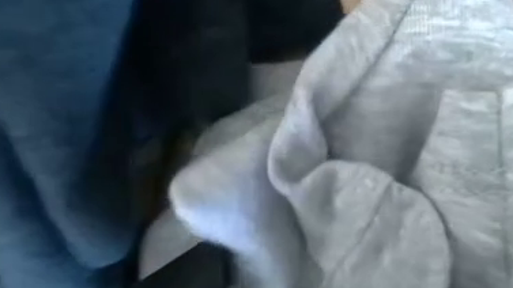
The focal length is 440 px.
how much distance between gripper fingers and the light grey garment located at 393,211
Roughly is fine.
approx. 3 cm
